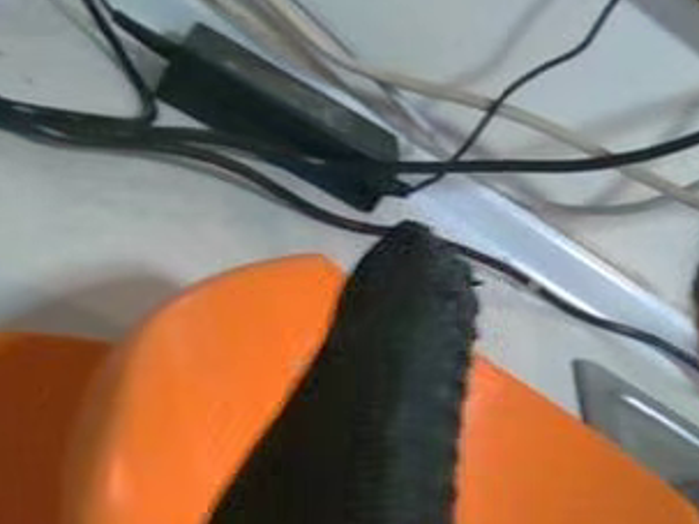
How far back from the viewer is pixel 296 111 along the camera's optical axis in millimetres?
507

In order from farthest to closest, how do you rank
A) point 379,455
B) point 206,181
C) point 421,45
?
1. point 421,45
2. point 206,181
3. point 379,455

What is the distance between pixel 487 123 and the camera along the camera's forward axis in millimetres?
534

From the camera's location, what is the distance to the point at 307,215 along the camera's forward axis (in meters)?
0.491

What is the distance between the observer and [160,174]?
438 mm

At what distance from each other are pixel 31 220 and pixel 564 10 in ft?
1.057

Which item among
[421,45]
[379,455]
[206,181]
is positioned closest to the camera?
[379,455]

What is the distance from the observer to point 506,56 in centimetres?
53.9

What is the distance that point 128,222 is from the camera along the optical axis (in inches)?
15.45

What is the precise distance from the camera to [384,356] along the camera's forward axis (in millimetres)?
74

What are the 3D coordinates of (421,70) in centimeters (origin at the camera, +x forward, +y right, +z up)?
(55.2, 4.3, 11.4)

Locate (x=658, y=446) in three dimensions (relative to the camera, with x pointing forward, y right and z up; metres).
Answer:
(0.497, 0.171, -0.104)

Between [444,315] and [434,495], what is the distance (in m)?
0.021

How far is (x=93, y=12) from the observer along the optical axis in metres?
0.508

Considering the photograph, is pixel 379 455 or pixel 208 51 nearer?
pixel 379 455

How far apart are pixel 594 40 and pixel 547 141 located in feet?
0.220

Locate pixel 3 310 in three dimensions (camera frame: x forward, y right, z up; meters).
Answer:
(0.311, -0.106, -0.015)

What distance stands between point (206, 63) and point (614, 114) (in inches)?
9.52

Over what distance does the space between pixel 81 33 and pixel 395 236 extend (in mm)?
448

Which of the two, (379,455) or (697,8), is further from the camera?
(697,8)

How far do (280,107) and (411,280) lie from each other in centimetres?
42.8

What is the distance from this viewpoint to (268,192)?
486mm
